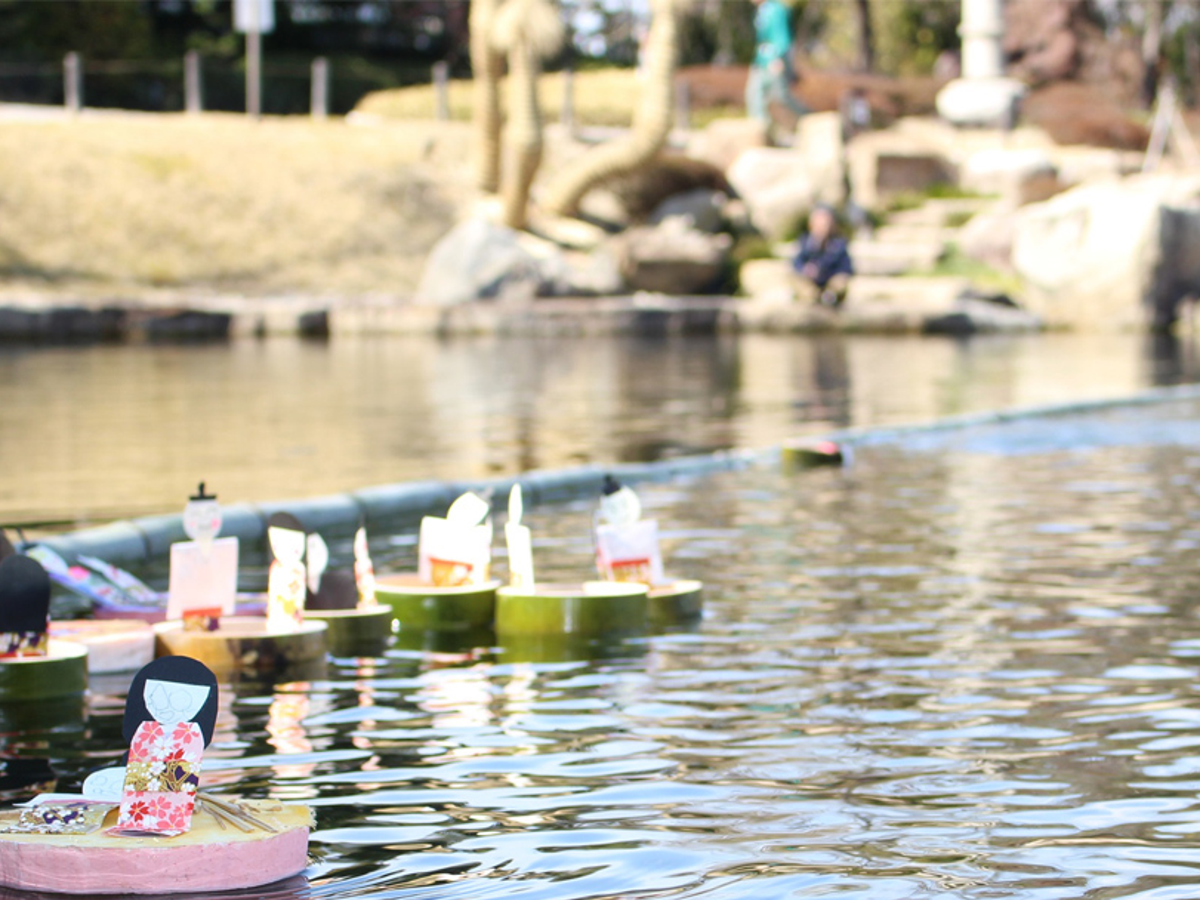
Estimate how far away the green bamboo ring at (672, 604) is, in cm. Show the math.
Edges: (648, 604), (703, 604)
Physical size ≈ 26.4 cm
Apparent size = 703 - 648 = 55 px
Focal length ≈ 2120 px
Depth = focal length · physical size / apparent size = 2120 · 26.4 / 55 = 1017.6 cm
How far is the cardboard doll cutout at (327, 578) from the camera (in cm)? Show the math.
Edges: (318, 533), (319, 610)
Physical size ≈ 34.6 cm
Apparent size = √((319 - 318)² + (610 - 533)²) = 77 px
Depth = focal length · physical size / apparent size = 2120 · 34.6 / 77 = 952.6 cm
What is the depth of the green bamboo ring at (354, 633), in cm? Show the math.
Edges: (305, 618), (391, 612)
Physical size ≈ 38.8 cm
Apparent size = √((391 - 305)² + (618 - 612)²) = 86 px
Depth = focal length · physical size / apparent size = 2120 · 38.8 / 86 = 956.5 cm
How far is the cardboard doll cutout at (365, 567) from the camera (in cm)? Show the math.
Edges: (361, 525), (369, 609)
Physical size ≈ 38.7 cm
Apparent size = √((369 - 361)² + (609 - 525)²) = 84 px
Depth = focal length · physical size / apparent size = 2120 · 38.7 / 84 = 976.7 cm
